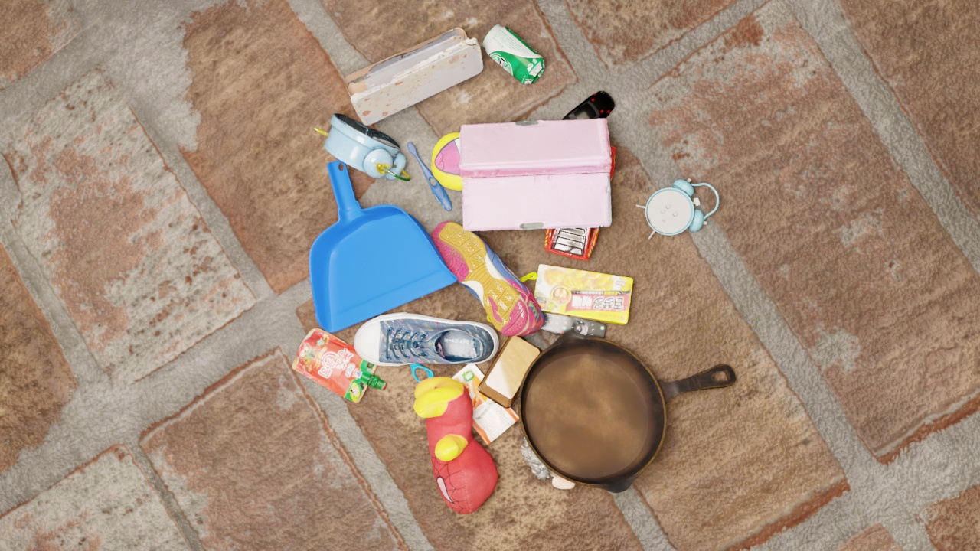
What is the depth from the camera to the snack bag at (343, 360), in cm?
116.0
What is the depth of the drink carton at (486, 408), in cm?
114.1
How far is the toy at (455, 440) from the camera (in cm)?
108.6
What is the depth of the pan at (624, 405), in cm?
108.3
